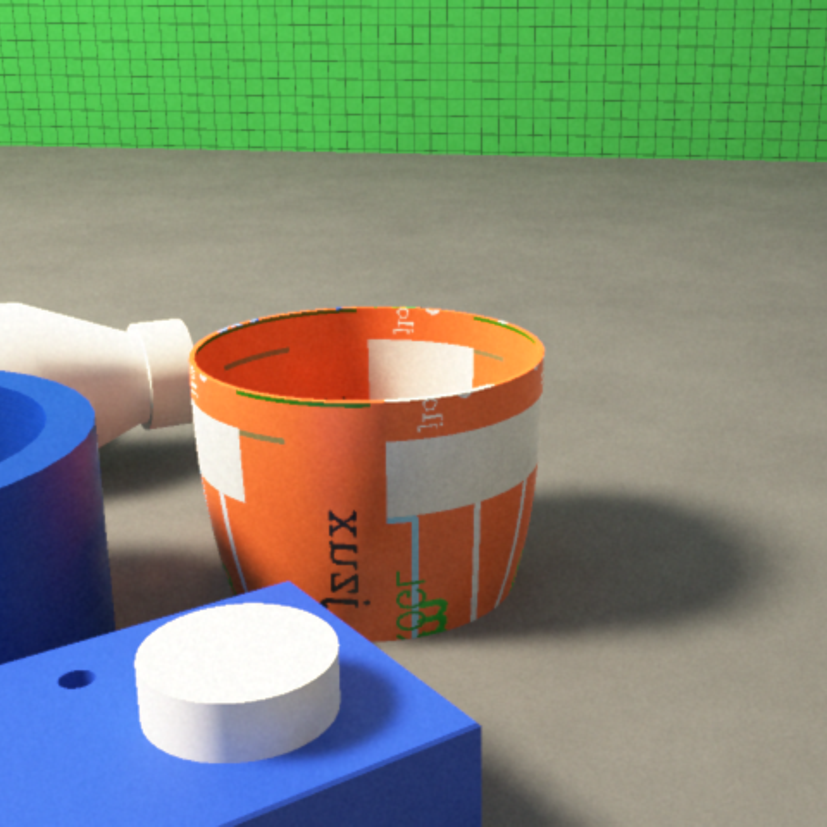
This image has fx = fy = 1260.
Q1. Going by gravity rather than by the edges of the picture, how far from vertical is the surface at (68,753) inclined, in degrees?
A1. 90 degrees

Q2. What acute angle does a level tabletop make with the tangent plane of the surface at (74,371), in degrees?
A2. 65 degrees

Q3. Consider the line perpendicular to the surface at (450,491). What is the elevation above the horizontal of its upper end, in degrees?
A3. 3 degrees

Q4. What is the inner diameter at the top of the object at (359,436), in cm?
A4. 7 cm

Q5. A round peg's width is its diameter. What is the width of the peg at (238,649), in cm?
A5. 3 cm

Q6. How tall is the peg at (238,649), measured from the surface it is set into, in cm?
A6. 1 cm

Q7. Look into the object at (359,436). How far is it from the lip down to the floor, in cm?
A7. 5 cm

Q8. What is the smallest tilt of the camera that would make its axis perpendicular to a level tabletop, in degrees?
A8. 71 degrees

